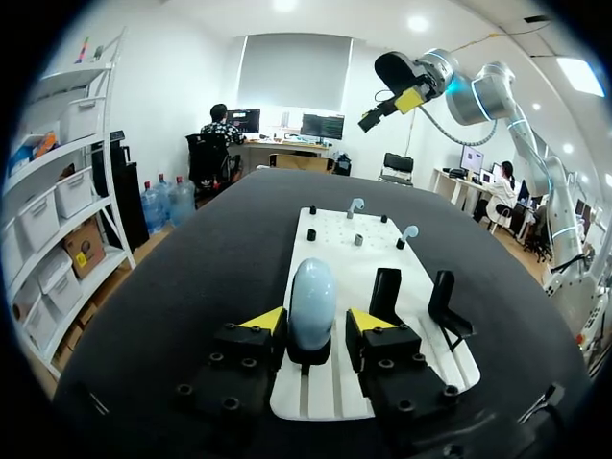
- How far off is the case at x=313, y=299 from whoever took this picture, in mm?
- Maybe 91 mm.
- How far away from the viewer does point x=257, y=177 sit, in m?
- The camera is 0.539 m from point x=257, y=177.
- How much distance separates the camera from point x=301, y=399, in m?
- It's roughly 0.086 m from the lens.
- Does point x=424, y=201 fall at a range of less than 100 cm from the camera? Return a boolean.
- True
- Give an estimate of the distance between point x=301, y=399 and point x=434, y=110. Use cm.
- roughly 324.4 cm
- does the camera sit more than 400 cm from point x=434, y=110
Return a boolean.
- False
